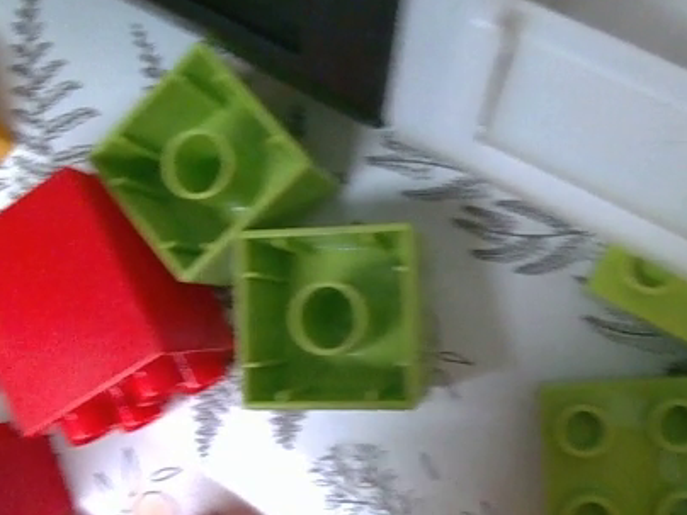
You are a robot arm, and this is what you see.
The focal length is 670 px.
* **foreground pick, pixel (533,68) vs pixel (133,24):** pixel (533,68)
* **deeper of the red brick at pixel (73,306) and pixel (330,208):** pixel (330,208)
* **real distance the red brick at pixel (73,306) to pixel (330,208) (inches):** 2.1
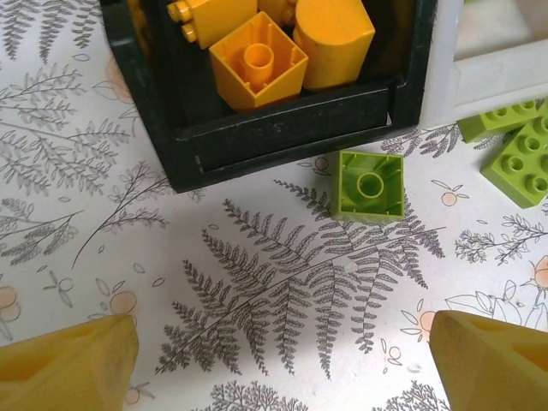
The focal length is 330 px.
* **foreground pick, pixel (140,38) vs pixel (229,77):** pixel (140,38)
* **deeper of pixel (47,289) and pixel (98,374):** pixel (47,289)
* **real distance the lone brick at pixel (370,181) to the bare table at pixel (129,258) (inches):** 5.0
